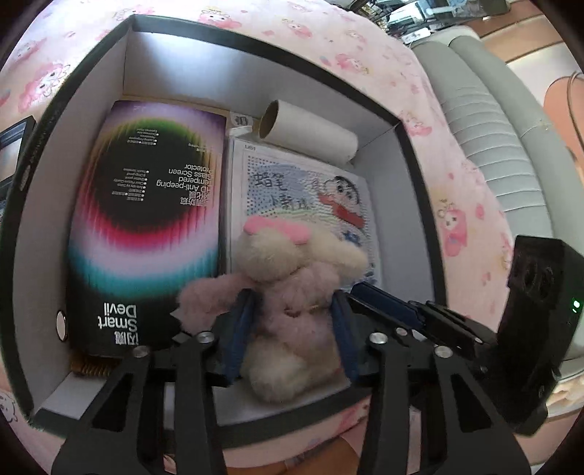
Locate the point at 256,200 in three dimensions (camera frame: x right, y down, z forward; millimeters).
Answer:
(-25, -29, 163)

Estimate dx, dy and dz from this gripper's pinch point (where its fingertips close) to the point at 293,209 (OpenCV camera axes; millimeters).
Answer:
(3, -59, 49)

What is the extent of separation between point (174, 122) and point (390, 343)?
18.8 centimetres

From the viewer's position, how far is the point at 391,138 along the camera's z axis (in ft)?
0.730

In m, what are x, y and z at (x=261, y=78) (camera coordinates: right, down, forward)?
(-0.024, -0.136, 0.153)

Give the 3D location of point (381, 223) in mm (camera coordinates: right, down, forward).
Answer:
(102, -18, 237)

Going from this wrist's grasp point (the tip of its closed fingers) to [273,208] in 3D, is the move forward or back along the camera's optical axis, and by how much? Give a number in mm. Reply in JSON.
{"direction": "forward", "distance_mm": 39}

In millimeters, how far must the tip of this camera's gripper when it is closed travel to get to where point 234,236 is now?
55

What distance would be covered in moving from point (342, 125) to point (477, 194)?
10.88 inches

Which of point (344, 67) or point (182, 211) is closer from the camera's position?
point (182, 211)

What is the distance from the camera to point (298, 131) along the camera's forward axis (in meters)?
0.187

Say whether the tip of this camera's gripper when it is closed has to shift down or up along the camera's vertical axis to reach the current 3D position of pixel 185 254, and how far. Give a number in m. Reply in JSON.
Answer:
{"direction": "up", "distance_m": 0.026}

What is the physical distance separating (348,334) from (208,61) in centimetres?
20.0

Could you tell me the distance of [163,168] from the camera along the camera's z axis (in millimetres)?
127

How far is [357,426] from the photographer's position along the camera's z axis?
0.629 feet

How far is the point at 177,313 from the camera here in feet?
0.370

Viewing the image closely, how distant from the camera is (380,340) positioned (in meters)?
0.069

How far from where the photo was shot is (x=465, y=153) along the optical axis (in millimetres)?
510

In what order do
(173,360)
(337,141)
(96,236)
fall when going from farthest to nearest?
(337,141) → (96,236) → (173,360)

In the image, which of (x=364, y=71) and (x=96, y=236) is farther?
(x=364, y=71)

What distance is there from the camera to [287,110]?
17.6 cm

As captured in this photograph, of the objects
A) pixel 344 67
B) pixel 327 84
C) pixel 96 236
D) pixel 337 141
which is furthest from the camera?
pixel 344 67

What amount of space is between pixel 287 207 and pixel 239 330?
116 millimetres

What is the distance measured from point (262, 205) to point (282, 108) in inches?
3.62

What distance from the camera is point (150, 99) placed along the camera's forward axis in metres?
0.144

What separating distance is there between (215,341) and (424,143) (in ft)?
1.287

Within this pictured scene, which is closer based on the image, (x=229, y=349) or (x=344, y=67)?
(x=229, y=349)
